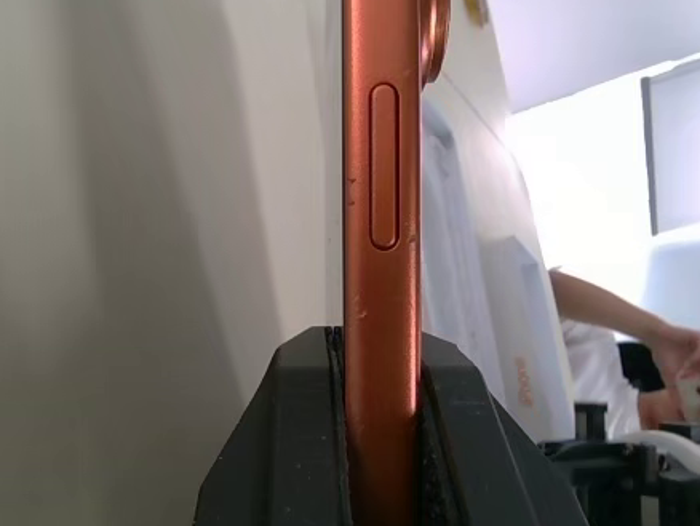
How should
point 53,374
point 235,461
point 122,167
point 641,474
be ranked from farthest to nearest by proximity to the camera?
point 641,474 > point 122,167 > point 53,374 > point 235,461

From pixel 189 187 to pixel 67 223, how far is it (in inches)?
1.52

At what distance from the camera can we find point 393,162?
7.5 cm

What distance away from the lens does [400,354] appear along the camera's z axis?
0.235ft

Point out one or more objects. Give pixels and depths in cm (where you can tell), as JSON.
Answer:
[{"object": "phone", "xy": [382, 227], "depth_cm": 7.3}, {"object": "person", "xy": [636, 371]}]

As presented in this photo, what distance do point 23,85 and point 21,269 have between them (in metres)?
0.032

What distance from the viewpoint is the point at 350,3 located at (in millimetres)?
77

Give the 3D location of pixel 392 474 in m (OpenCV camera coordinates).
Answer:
(0.005, 0.024, 0.070)

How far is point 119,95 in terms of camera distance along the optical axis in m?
0.126

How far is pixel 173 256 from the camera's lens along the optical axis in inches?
5.08

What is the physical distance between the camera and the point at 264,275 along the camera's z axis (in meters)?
0.160

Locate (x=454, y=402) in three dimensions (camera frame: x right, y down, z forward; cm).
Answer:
(1.2, 1.6, 7.2)

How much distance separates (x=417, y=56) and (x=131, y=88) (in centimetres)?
7.5

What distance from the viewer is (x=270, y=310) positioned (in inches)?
6.24

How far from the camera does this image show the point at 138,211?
0.122 metres

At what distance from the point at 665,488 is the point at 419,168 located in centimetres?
24.6

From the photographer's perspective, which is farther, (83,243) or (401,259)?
(83,243)

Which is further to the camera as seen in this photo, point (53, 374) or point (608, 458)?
point (608, 458)
